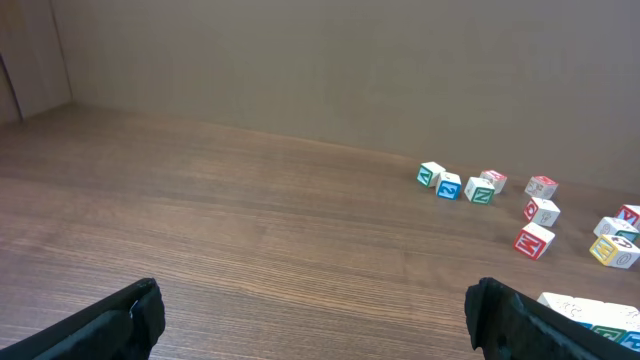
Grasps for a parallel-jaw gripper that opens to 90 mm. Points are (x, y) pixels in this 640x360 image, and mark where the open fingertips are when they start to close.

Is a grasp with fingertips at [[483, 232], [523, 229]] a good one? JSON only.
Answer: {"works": false, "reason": "misses"}

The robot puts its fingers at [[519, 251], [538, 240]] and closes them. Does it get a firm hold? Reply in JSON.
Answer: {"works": true}

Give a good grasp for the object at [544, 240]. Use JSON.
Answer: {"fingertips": [[503, 231], [559, 262]]}

